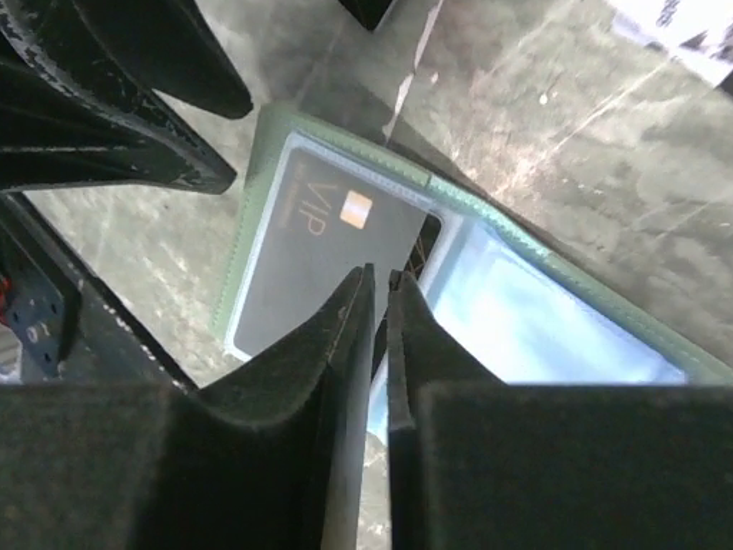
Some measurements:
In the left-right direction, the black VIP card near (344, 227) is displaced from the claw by 1.5 cm to the left.
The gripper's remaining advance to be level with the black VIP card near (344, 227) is 4.9 cm.
